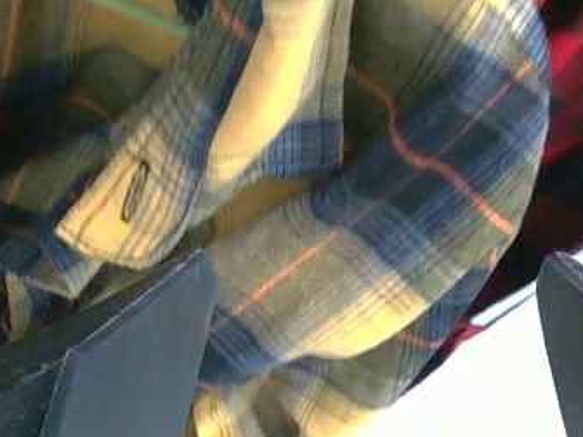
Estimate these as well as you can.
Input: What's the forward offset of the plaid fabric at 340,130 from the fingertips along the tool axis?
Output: 2.4 inches.
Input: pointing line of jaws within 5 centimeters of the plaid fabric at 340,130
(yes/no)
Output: Yes.
